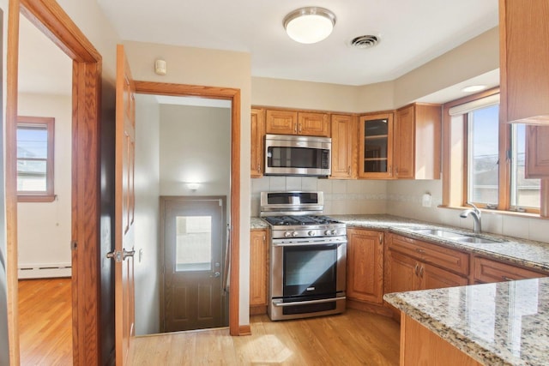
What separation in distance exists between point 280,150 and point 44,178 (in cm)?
350

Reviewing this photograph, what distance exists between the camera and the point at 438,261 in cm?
214

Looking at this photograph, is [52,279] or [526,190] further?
[52,279]

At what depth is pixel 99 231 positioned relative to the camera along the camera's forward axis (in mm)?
1721

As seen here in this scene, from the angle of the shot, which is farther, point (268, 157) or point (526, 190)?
point (268, 157)

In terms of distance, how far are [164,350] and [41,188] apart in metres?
3.25

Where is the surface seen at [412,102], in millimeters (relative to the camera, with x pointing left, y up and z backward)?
(-1402, 821, -2826)

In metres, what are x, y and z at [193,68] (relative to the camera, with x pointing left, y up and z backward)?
(0.68, 0.97, -2.34)

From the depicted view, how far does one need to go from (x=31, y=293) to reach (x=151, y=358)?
2399mm

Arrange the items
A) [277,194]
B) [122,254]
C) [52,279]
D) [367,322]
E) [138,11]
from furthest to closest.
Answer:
[52,279] > [277,194] > [367,322] > [138,11] > [122,254]

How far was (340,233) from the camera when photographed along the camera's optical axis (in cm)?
281

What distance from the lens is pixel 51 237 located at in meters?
3.96

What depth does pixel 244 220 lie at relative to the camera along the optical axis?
8.09 feet

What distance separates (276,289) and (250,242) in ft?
1.67

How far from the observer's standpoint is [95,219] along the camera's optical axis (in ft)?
5.51

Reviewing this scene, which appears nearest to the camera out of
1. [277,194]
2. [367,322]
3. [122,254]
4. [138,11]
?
[122,254]

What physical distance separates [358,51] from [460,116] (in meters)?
1.30

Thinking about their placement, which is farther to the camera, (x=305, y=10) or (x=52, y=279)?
(x=52, y=279)

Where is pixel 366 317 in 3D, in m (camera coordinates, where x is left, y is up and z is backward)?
(-0.92, -1.34, -2.76)

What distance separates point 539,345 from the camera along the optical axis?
2.02ft

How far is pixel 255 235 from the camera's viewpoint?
272 centimetres

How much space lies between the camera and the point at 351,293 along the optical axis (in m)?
2.88

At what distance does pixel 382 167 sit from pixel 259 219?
1498 millimetres
